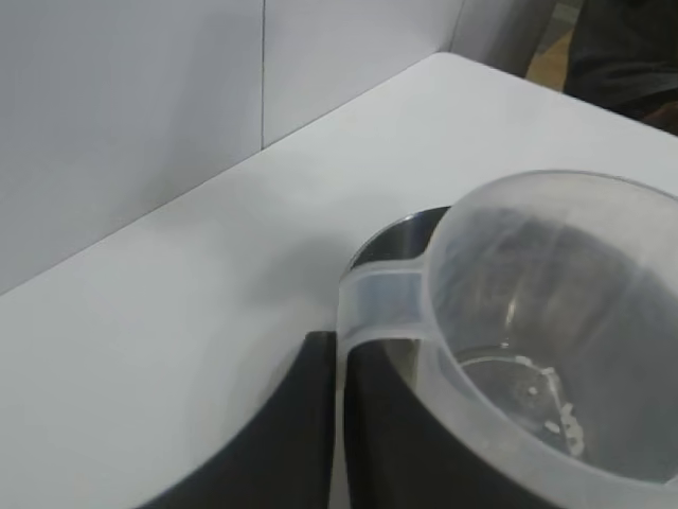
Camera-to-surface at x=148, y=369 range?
The camera is 402 millimetres from the surface at x=148, y=369.

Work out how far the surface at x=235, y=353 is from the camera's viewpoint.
It's about 419 millimetres away.

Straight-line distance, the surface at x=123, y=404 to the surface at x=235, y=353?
Around 84 millimetres, point to point.

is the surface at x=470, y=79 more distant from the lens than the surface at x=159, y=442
Yes.

